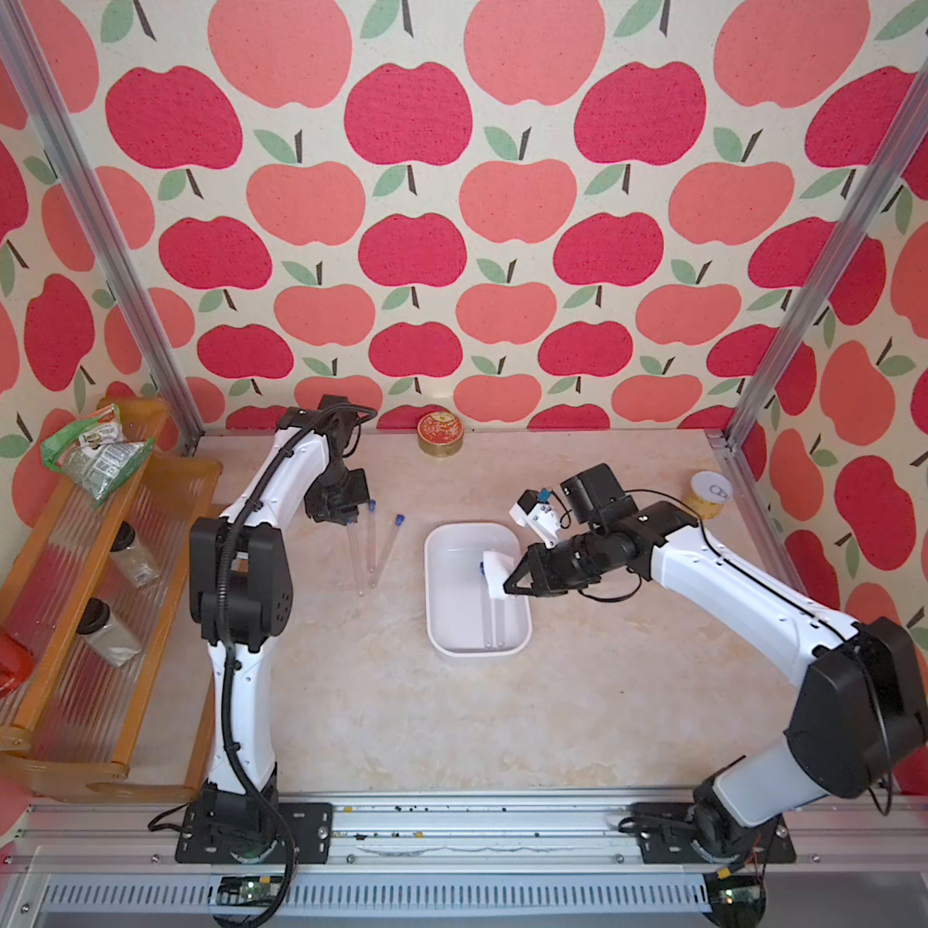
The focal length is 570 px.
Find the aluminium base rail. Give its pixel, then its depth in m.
(489, 865), 0.737 m
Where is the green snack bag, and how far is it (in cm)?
(93, 452), 74.4 cm
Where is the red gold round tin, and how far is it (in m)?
(440, 433), 1.177 m
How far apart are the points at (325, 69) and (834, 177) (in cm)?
77.2
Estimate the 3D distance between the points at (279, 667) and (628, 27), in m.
1.04
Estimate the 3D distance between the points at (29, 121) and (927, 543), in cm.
136.1
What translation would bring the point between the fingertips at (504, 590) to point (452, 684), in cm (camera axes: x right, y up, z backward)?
-7.2, -16.0, -7.2
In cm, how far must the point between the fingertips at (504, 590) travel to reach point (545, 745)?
24.0
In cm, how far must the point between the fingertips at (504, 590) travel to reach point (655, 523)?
26.7
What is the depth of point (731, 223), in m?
0.93
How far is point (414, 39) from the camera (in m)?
0.76
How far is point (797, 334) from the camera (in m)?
1.04
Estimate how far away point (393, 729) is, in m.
0.84
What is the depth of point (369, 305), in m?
1.04
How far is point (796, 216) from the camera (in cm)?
91.2
